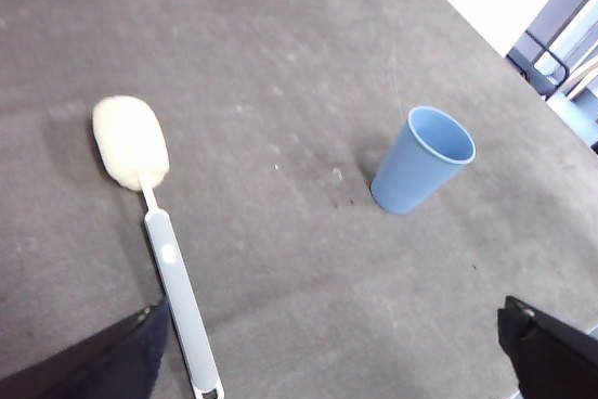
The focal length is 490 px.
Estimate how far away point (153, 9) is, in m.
0.605
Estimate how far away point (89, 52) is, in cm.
51.2
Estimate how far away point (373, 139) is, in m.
0.642
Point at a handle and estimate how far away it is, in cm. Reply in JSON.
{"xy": [204, 376], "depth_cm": 35.0}
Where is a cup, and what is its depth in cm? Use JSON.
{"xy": [442, 138], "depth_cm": 53.6}
